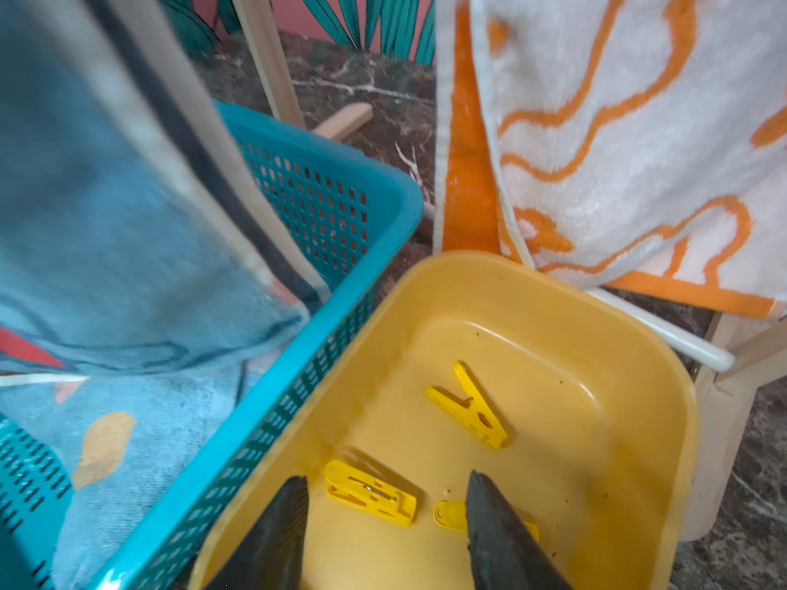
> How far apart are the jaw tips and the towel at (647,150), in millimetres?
Something like 159 mm.
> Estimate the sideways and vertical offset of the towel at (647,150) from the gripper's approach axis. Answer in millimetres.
It's 108 mm right and 80 mm up in the gripper's frame.
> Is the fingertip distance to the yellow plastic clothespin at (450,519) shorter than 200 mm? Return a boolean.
true
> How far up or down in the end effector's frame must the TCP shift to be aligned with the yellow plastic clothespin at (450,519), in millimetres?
It's 102 mm down in the gripper's frame.
